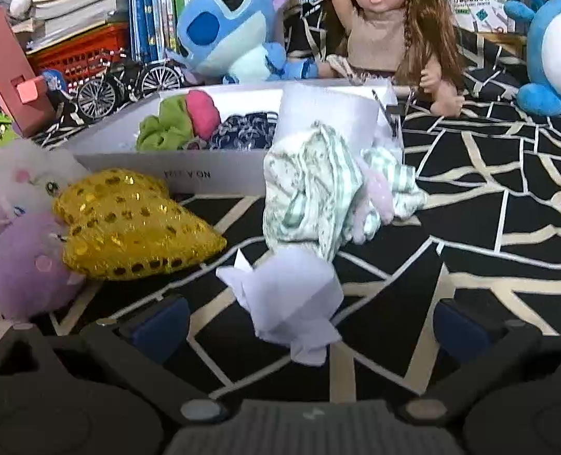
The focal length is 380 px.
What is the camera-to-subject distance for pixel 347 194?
6.62 inches

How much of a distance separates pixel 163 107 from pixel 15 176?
0.438 ft

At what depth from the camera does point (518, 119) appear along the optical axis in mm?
359

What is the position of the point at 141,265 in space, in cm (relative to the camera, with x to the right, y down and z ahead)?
(-6.7, 1.9, 17.9)

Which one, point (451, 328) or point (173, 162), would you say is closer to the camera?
point (451, 328)

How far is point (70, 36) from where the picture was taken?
518 mm

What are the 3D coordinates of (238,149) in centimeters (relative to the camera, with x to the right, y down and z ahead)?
(-2.8, -5.0, 24.7)

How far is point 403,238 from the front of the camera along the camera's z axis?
8.11 inches

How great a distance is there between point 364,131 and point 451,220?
0.076 metres

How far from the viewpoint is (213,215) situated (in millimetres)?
247

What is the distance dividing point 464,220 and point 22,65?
69.5cm

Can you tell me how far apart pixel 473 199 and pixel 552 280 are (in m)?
0.087

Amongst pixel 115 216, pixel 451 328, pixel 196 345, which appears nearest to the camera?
pixel 451 328

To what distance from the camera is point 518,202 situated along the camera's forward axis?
8.69 inches

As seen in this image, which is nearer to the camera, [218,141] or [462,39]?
[218,141]

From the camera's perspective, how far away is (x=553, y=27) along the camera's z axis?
0.318 metres

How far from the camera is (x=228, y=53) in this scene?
0.448m

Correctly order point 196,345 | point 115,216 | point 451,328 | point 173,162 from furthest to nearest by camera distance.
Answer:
point 173,162, point 115,216, point 196,345, point 451,328

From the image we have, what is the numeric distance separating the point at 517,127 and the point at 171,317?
37.3cm

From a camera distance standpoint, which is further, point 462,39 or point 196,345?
point 462,39

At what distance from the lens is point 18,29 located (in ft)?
1.631

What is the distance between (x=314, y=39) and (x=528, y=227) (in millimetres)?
430

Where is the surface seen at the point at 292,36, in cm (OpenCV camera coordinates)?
(1.4, -28.2, 52.4)
